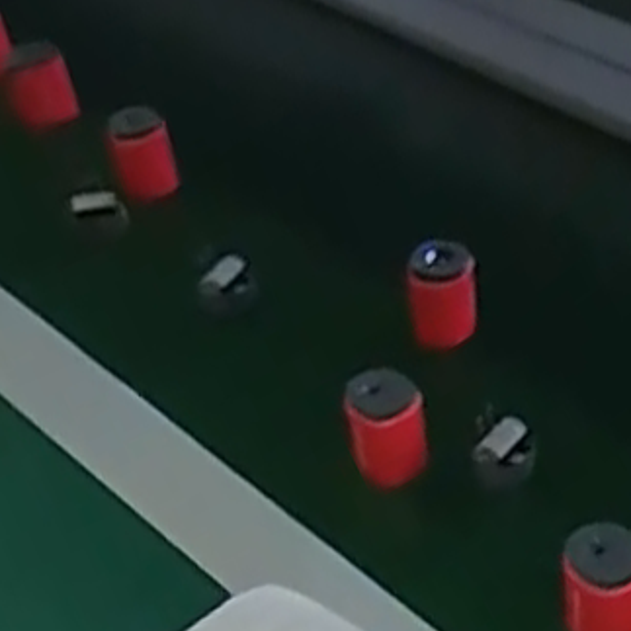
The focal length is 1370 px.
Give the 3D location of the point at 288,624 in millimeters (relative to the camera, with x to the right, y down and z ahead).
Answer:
(-10, 110, 485)

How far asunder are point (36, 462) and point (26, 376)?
0.196 feet

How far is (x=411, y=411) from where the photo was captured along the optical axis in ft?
1.797

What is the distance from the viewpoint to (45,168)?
0.851 meters

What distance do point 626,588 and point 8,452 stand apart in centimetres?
31.3

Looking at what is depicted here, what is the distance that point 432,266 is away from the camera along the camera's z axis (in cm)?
61.0

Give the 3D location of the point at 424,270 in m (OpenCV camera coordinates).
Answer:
(0.049, -0.020, 0.608)

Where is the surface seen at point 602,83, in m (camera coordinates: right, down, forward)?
(0.172, -0.138, 0.822)

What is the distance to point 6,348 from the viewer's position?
704 mm

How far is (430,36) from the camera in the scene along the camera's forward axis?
2.978 ft

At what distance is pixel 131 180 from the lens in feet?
2.394

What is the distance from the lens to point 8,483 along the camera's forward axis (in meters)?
0.646

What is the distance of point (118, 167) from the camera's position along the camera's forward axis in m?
0.728

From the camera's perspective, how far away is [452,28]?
892 mm
